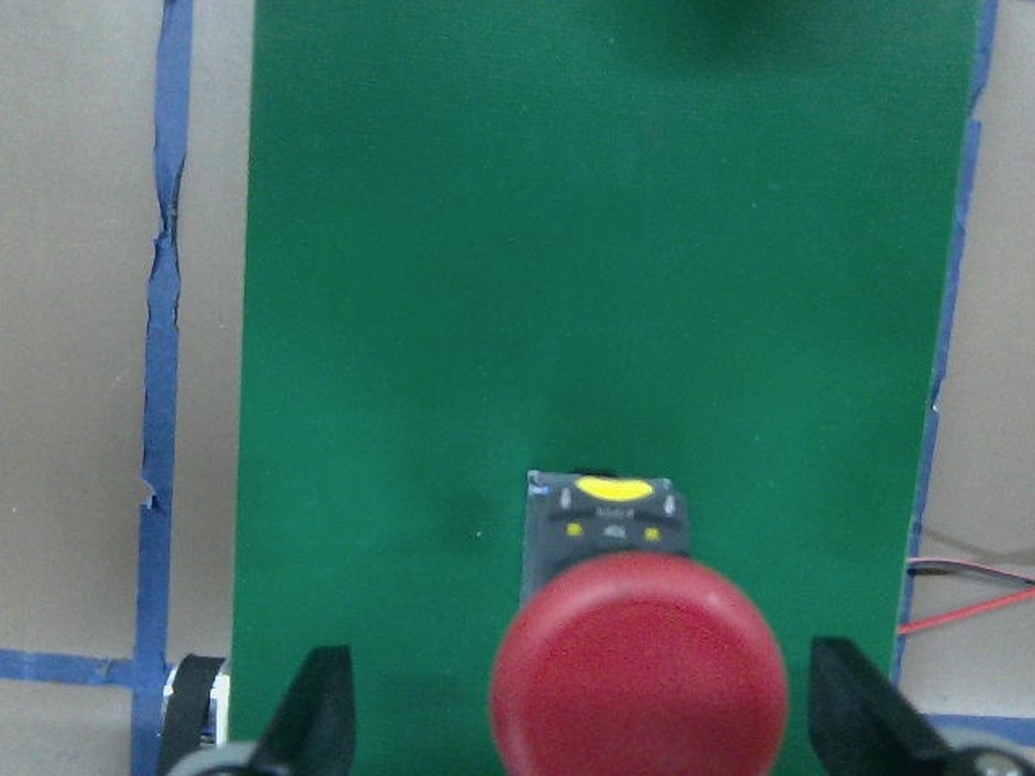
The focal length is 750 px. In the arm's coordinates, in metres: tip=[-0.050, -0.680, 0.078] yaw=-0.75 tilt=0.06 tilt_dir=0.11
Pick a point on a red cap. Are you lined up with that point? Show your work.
Red cap: at (639, 666)
Going straight down, the gripper lands at: (576, 658)
Gap right in the picture ≈ 0.009 m
Gap up in the picture ≈ 0.010 m
Picture right, in the arm's axes = (cos(yaw), sin(yaw)) = (cos(-0.75), sin(-0.75)) = (0.732, -0.682)
Picture up, in the arm's axes = (-sin(yaw), cos(yaw)) = (0.682, 0.732)
Move = gap right × picture right + gap up × picture up = 0.009 × (0.732, -0.682) + 0.010 × (0.682, 0.732) = (0.013, 0.001) m
New position = tip + move = (-0.050, -0.680) + (0.013, 0.001) = (-0.037, -0.679) m
Distance to move = √(0.013² + 0.001²) = 0.013 m
Lined up (within 0.02 m)? 0.013 < 0.02, so yes
